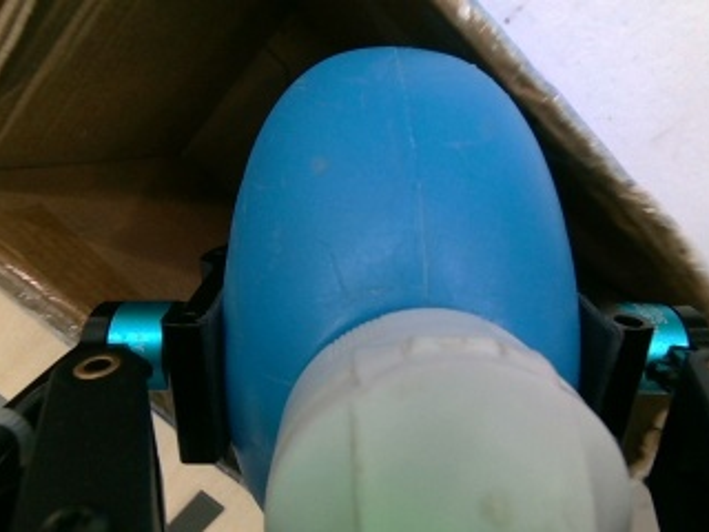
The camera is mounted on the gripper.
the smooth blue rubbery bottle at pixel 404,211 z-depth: 0.076 m
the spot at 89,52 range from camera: 0.105 m
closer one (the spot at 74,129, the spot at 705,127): the spot at 74,129
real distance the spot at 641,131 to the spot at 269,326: 0.240 m
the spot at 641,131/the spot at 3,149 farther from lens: the spot at 641,131
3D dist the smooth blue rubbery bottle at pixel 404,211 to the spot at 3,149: 0.091 m
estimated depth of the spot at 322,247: 0.076 m
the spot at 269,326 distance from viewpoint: 0.076 m
